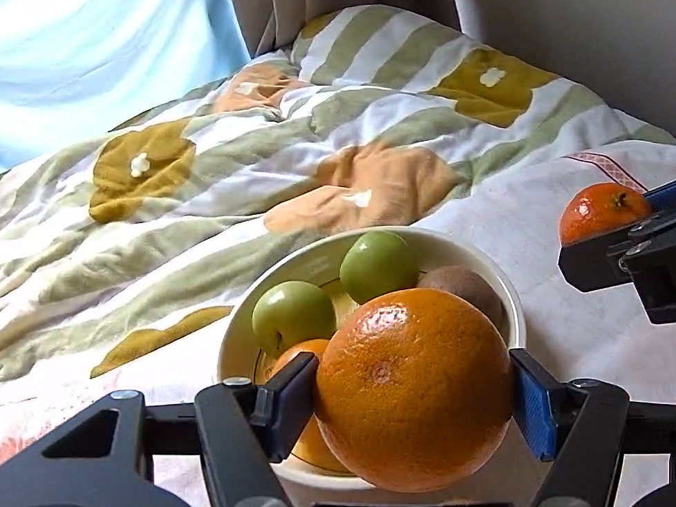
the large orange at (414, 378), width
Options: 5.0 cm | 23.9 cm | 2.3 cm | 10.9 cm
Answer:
5.0 cm
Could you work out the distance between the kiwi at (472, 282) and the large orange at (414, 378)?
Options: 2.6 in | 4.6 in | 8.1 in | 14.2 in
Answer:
8.1 in
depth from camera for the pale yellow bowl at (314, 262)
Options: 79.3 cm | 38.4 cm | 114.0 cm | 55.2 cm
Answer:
38.4 cm
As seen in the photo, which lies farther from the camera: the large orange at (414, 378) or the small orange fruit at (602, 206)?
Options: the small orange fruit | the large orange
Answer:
the small orange fruit
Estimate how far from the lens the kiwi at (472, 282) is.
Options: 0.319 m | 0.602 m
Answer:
0.319 m
